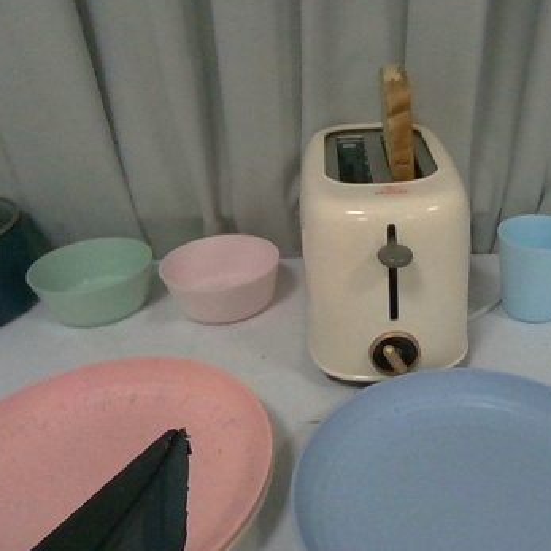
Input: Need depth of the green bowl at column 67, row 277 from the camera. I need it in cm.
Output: roughly 66 centimeters
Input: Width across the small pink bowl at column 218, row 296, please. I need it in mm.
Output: roughly 111 millimeters
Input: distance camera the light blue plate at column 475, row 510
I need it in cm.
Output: roughly 41 centimeters
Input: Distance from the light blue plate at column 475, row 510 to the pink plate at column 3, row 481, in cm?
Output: roughly 32 centimeters
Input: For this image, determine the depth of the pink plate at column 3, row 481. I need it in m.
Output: roughly 0.43 meters
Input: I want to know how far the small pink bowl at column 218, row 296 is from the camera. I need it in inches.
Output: roughly 23 inches
